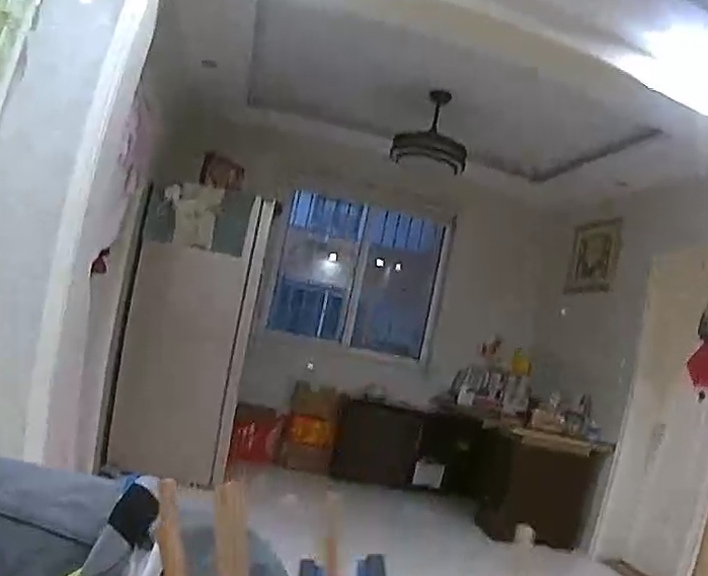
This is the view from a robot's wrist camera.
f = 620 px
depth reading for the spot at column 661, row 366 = 3.32 m.
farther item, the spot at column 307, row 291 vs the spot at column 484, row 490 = The spot at column 307, row 291.
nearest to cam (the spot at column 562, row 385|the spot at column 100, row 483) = The spot at column 100, row 483.
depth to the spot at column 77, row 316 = 2.06 m.
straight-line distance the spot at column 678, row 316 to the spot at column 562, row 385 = 1.09 m.
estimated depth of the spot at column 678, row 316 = 3.29 m.
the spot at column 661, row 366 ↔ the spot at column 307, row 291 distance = 2.33 m.
